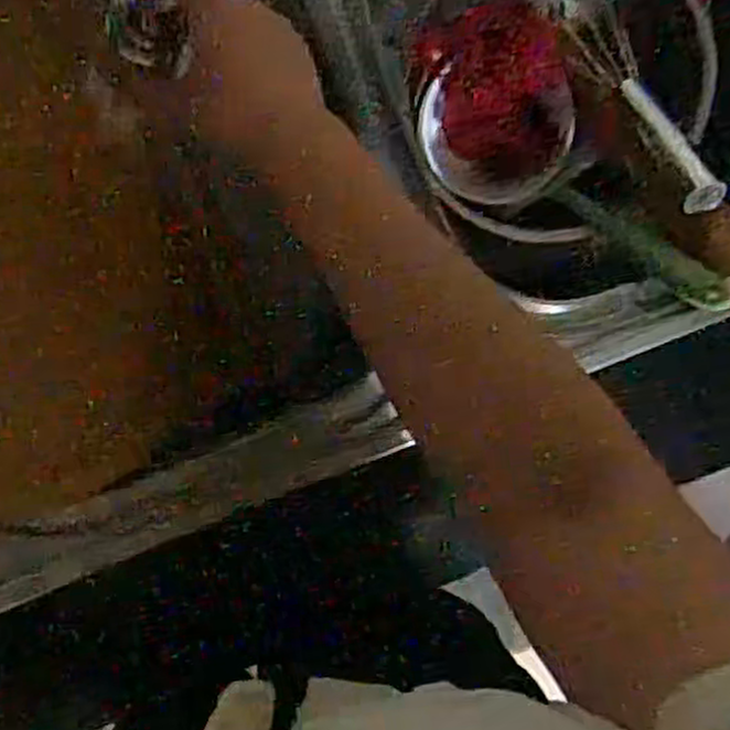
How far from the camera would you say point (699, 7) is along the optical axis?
0.608 meters

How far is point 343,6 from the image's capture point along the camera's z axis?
538 mm

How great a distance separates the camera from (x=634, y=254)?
588 mm

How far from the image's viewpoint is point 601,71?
635 mm

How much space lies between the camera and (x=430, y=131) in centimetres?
65.8

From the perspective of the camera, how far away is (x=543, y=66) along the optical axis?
0.652 m

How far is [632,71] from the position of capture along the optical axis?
0.625 metres

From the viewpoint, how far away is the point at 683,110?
0.616 meters

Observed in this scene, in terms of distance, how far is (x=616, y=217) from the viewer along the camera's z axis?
0.601 meters

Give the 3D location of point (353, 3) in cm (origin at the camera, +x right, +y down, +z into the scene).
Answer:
(-1.0, -22.1, 54.0)
